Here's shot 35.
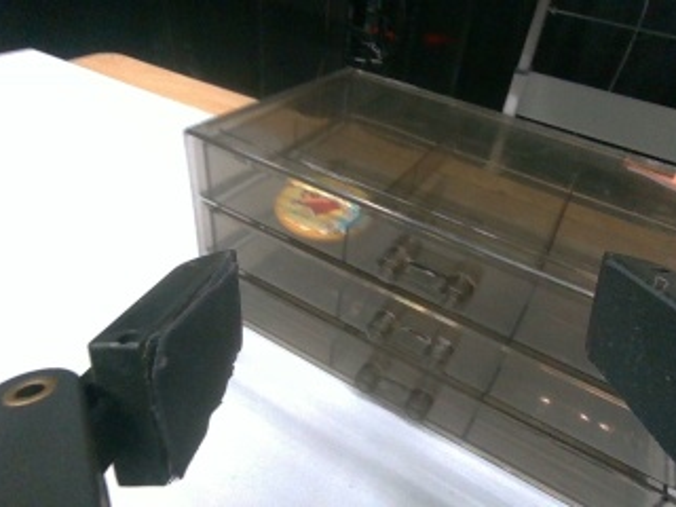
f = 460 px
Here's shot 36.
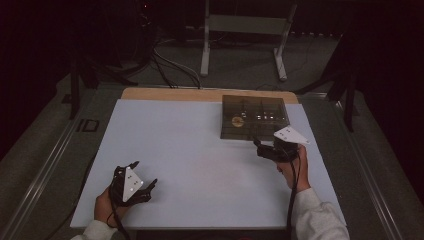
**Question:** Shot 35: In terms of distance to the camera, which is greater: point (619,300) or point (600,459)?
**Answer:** point (600,459)

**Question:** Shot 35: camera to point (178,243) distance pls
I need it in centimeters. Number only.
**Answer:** 29.9

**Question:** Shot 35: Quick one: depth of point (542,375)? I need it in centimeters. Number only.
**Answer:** 16.2

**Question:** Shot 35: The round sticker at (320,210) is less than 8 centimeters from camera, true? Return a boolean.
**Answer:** false

